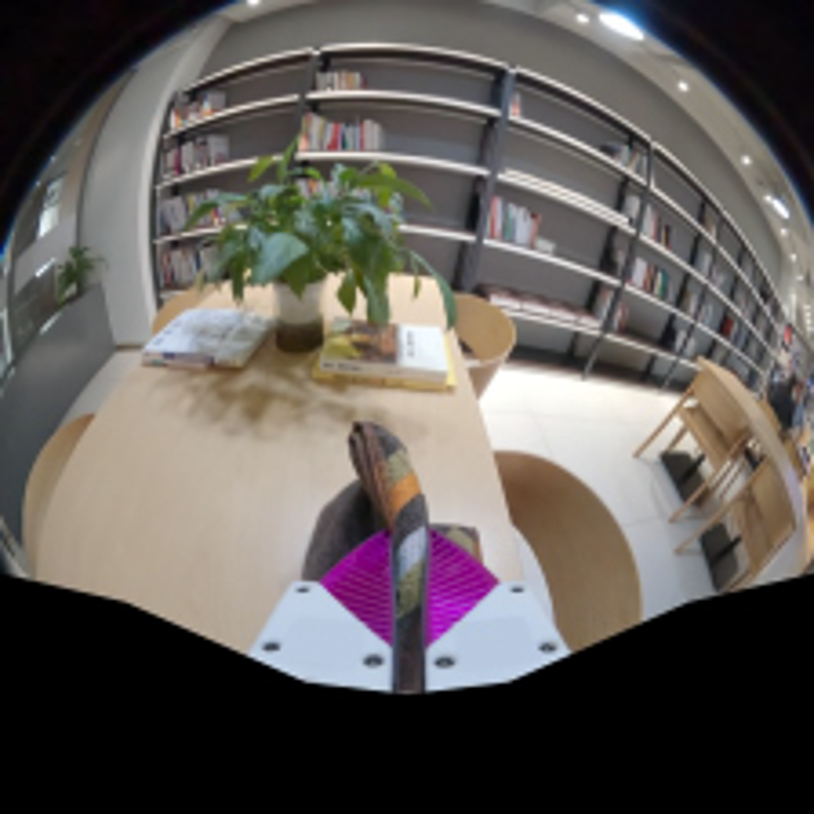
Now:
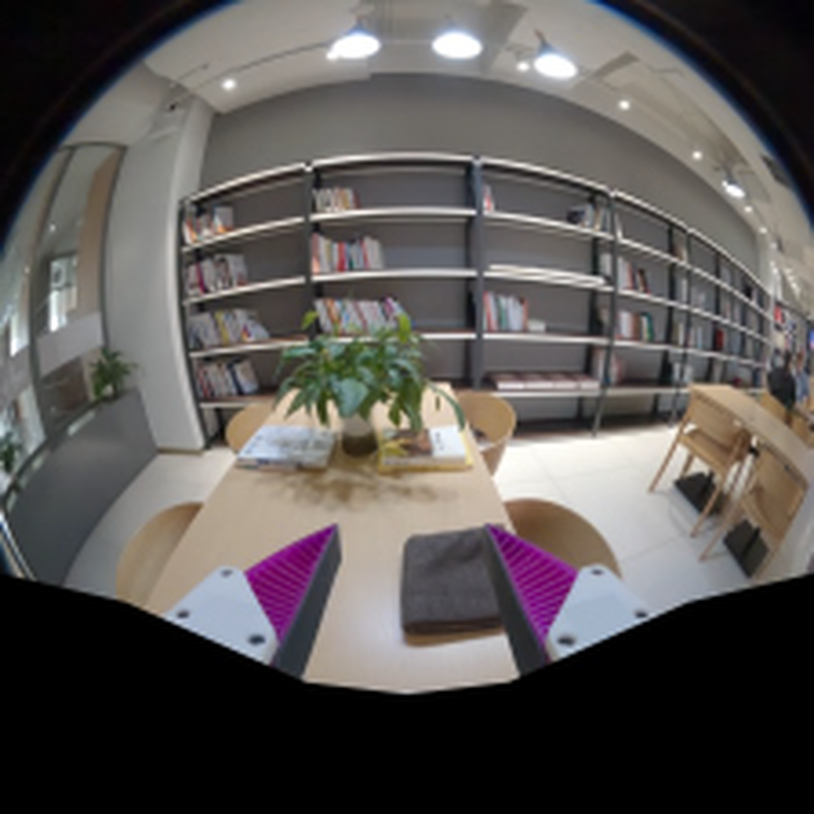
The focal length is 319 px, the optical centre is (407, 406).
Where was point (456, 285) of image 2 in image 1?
[461, 184]
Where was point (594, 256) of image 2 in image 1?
[620, 196]
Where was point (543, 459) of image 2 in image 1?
[526, 390]
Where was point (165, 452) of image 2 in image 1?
[122, 349]
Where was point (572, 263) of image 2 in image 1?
[596, 193]
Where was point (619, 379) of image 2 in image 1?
[620, 327]
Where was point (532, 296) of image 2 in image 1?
[546, 213]
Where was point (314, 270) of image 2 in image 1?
[300, 147]
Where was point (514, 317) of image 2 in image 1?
[521, 231]
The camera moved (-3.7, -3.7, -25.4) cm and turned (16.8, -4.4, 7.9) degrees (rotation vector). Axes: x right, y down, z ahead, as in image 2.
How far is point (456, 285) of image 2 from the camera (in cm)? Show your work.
Match in image 1: (461, 184)
Lens distortion: too large to triangulate
Estimated depth ~ 219.2 cm
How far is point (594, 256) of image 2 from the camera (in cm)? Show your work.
Match in image 1: (620, 196)
Lens distortion: too large to triangulate
Estimated depth ~ 201.7 cm
